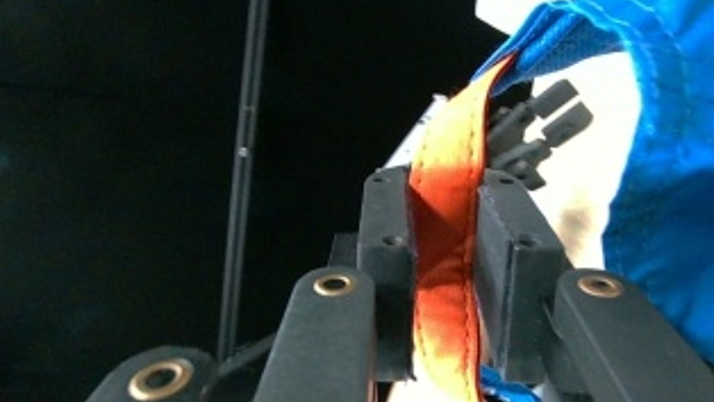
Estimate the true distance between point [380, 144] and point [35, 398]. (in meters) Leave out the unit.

1.12

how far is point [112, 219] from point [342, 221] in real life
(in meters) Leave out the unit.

0.57

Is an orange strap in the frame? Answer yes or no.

yes

